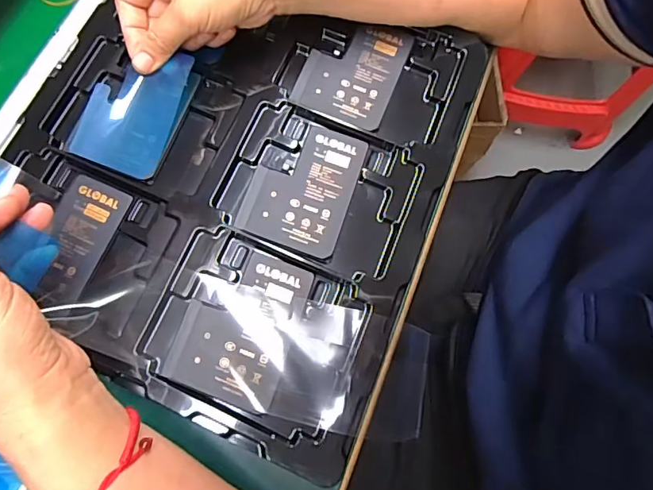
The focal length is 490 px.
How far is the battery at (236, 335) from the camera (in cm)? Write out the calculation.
Edges: (286, 291), (243, 410)
Real size ~ 7.8 cm
Apparent size = sqrt((286 - 243)**2 + (410 - 291)**2) = 127 px
Distance from the camera = focal length * real size / apparent size = 490 * 7.8 / 127 = 30.1 cm
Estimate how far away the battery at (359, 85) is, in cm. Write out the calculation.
Edges: (391, 28), (349, 127)
Real size ~ 7.8 cm
Apparent size = sqrt((391 - 349)**2 + (127 - 28)**2) = 108 px
Distance from the camera = focal length * real size / apparent size = 490 * 7.8 / 108 = 35.4 cm
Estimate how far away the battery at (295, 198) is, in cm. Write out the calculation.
Edges: (322, 127), (280, 245)
Real size ~ 8.4 cm
Apparent size = sqrt((322 - 280)**2 + (245 - 127)**2) = 125 px
Distance from the camera = focal length * real size / apparent size = 490 * 8.4 / 125 = 32.9 cm
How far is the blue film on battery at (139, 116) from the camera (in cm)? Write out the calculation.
Edges: (183, 52), (125, 175)
Real size ~ 9.3 cm
Apparent size = sqrt((183 - 125)**2 + (175 - 52)**2) = 136 px
Distance from the camera = focal length * real size / apparent size = 490 * 9.3 / 136 = 33.5 cm
